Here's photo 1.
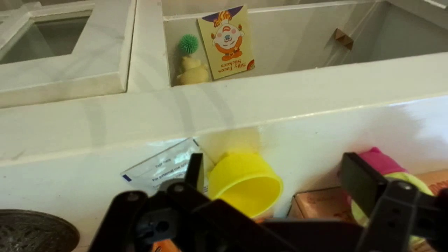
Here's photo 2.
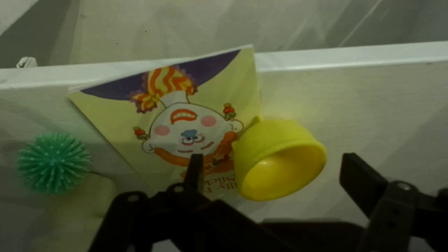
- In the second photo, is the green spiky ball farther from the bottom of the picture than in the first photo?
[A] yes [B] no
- [B] no
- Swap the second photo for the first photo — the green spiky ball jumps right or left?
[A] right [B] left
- [A] right
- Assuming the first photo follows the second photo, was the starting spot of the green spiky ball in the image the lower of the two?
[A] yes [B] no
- [A] yes
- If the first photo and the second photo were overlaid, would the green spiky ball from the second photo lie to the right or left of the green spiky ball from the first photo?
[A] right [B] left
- [B] left
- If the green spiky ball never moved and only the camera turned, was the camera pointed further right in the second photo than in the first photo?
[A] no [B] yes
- [B] yes
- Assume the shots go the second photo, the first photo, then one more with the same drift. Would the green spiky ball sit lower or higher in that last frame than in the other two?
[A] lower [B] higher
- [B] higher
